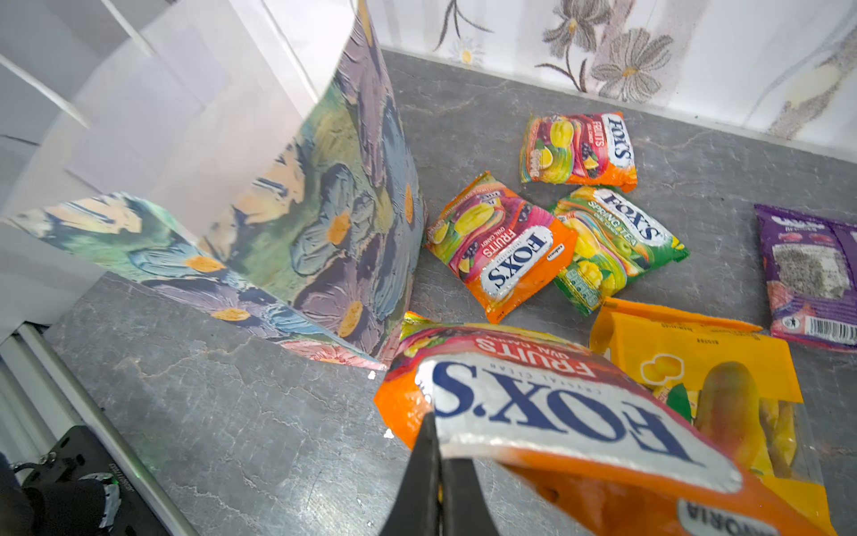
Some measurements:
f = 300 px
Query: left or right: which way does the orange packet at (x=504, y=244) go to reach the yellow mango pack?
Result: Right.
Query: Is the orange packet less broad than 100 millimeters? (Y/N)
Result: N.
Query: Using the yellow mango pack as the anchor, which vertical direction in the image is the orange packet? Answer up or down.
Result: Up.
